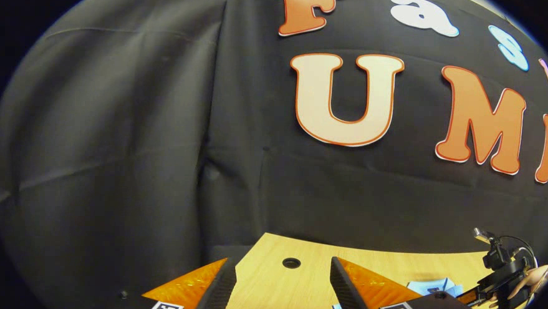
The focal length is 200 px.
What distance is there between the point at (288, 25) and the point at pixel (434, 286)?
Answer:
1.056m.
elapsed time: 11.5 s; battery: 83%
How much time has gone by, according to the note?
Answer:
11.5 seconds
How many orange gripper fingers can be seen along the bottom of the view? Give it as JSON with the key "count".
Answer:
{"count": 2}
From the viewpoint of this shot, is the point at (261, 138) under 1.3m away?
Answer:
Yes.
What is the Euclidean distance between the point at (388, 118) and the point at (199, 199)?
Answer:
0.626m.
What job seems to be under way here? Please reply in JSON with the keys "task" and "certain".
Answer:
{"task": "unclear; possibly handling the light blue material on the wooden table", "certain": false}
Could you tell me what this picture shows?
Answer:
A wide-angle view from a gripper shows its two orange-tipped fingers over a light wooden surface, with a black cloth backdrop carrying big decorative letters and some light blue material and a mechanical device at the lower right.
